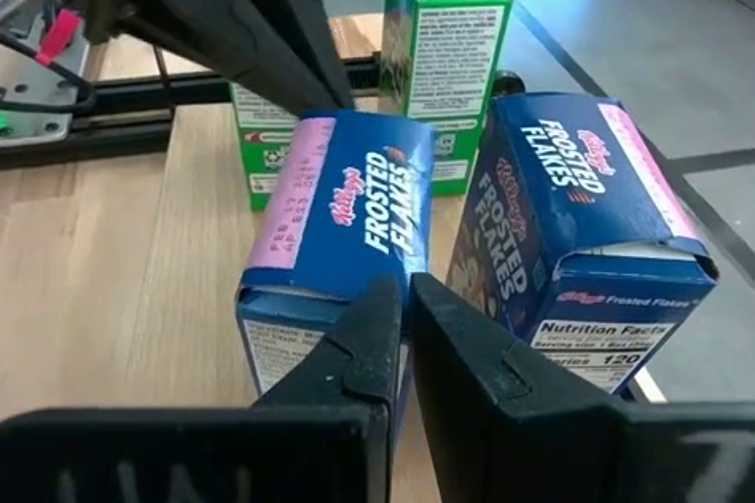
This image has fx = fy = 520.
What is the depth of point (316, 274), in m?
0.11
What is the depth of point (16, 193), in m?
0.35
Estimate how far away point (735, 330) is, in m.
1.29
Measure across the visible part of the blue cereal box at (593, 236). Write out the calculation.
Real span ~ 8.0 cm
Edge pixels: (478, 156), (693, 307)
Span in the image = sqrt((693 - 478)**2 + (307 - 156)**2) = 263 px
